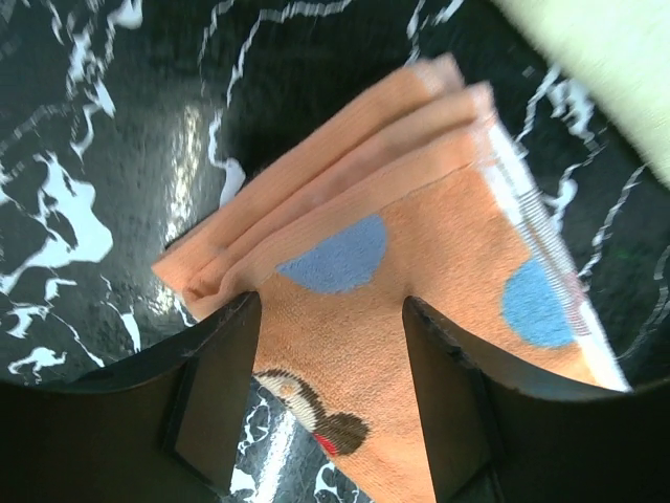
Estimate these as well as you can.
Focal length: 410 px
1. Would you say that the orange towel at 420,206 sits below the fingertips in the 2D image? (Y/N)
N
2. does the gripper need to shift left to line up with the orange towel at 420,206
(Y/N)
N
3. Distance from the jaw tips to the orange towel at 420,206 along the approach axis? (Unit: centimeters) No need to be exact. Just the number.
2
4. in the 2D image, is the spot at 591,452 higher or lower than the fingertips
lower
